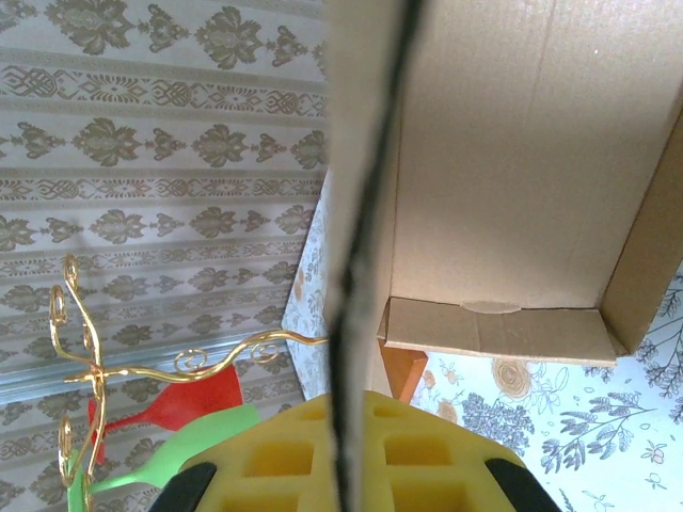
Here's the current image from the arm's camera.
Input: How far is the paper box at pixel <534, 149> located from the point at <483, 370>? Reply in plain English.
Output: Taking depth into account, the paper box at pixel <534, 149> and the point at <483, 370> are 22.8 centimeters apart.
Input: Is the paper box at pixel <534, 149> nearer to the camera than the point at <12, 205>, or the other way round? Reply in plain English.
Output: Of the point at <12, 205> and the paper box at pixel <534, 149>, the one in front from the camera's view is the paper box at pixel <534, 149>.
Input: How far does the camera sit from the point at <483, 370>? Reply in plain English.
Output: The estimated depth of the point at <483, 370> from the camera is 37.3 centimeters.
Input: depth of the point at <83, 265>
Reply in plain English.
Output: The point at <83, 265> appears at a camera distance of 62.6 centimeters.
Input: Please report the distance between the lens and the point at <560, 211>. Reply in plain English.
Output: The point at <560, 211> lies at roughly 22.6 centimeters from the camera.
